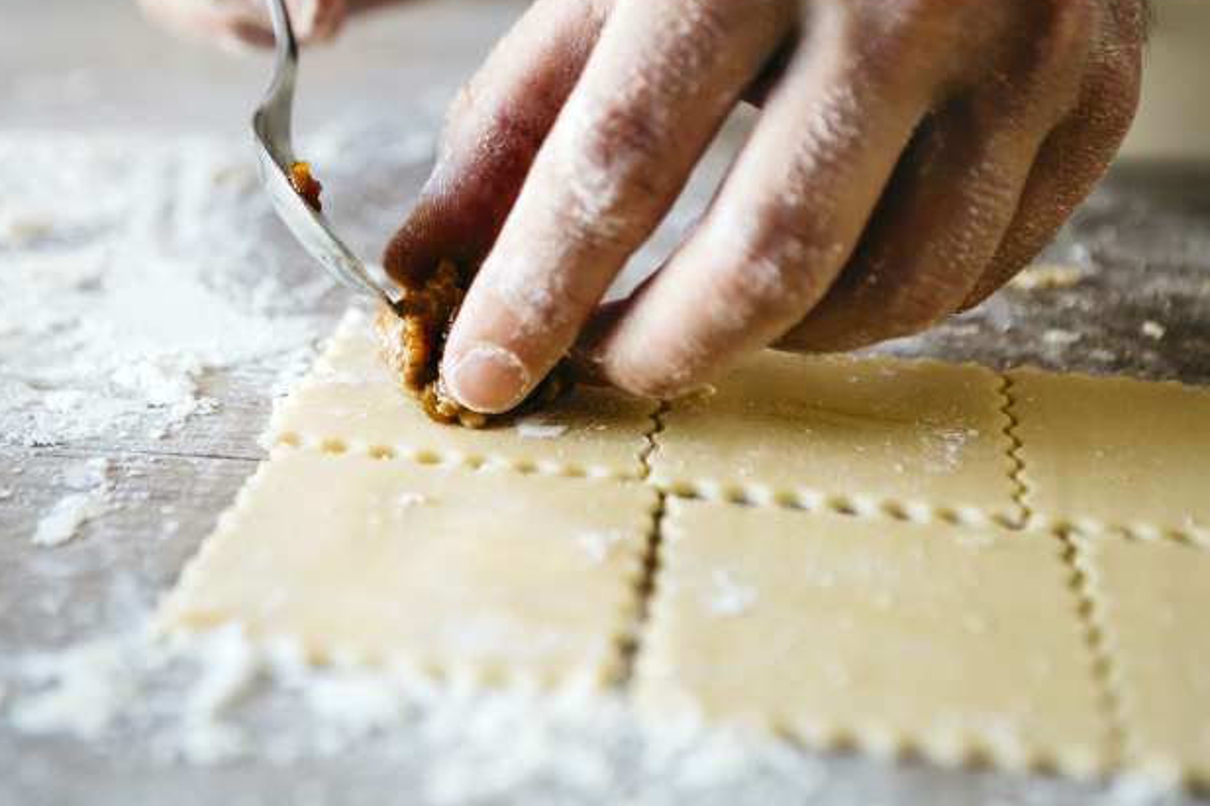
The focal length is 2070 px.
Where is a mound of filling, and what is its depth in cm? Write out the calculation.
Pixel: (426, 348)
Edges: (395, 306), (518, 410)
Span in the image = sqrt((518 - 395)^2 + (410 - 306)^2) = 161 px
Physical span: about 2.6 cm
Distance from the camera = focal length * physical span / span in the image = 2070 * 2.6 / 161 = 33.4 cm
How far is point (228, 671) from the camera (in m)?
0.280
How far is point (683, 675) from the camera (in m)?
0.277
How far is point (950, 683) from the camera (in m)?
0.275
